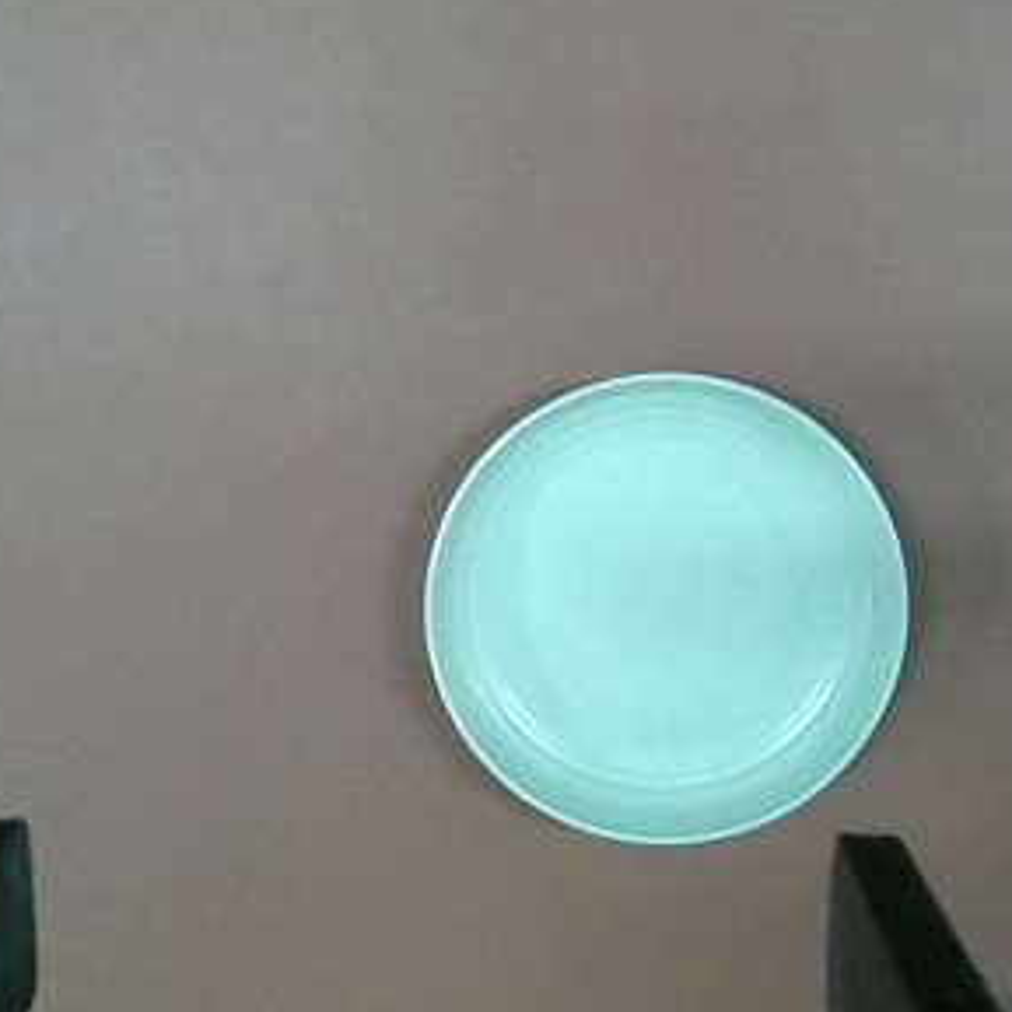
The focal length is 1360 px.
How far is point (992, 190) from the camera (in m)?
0.567
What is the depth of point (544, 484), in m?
0.579
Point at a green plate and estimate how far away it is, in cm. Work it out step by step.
Pixel: (667, 607)
Opposite edges: (428, 609), (908, 609)
Size in pixels = 908 − 428 = 480 px
True size ≈ 19.8 cm
Distance = focal length × true size / size in pixels = 1360 × 19.8 / 480 = 56.1 cm
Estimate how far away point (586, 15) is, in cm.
56.5
